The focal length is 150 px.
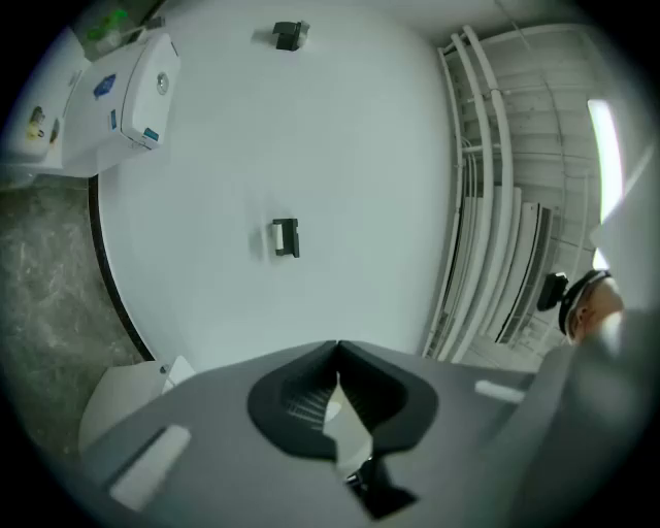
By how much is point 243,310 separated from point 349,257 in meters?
0.625

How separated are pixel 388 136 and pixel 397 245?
27.74 inches

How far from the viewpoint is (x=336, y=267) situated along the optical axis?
33.29 inches

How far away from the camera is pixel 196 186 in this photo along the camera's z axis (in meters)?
0.502

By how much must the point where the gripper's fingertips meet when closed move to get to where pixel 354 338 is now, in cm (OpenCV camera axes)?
(15.8, 49.0, 94.0)

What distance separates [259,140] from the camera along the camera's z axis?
21.51 inches

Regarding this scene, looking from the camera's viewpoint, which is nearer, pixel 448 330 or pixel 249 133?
pixel 249 133

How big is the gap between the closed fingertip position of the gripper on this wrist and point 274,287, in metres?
0.699

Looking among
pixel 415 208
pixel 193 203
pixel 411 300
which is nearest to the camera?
pixel 193 203

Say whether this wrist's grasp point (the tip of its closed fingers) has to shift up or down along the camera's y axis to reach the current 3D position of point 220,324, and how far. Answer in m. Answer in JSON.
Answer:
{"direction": "down", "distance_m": 0.263}

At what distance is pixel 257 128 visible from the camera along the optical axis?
1.723 ft

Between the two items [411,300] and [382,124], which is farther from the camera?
[411,300]

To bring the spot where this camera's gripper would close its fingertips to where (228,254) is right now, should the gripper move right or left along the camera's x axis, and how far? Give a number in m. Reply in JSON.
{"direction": "left", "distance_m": 0.470}

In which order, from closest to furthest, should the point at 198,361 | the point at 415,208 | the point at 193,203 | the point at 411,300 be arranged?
the point at 193,203 → the point at 198,361 → the point at 415,208 → the point at 411,300

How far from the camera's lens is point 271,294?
29.36 inches

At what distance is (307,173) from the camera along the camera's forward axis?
0.664m

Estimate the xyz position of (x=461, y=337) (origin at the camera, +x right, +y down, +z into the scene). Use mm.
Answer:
(1408, 805, 1298)

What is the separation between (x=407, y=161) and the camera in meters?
0.860

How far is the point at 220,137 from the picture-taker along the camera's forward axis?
1.572 ft

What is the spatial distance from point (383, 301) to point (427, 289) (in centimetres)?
56.2

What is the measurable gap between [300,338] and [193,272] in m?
0.678

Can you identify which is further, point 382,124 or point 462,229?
point 462,229

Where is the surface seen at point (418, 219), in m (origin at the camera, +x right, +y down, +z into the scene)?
(0.628, -0.321, 1.018)

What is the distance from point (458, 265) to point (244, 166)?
181.1cm

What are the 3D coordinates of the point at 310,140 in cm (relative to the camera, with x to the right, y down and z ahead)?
(-9.6, -58.5, 62.4)

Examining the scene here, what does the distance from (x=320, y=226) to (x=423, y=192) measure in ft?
2.717

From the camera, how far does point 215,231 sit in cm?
58.0
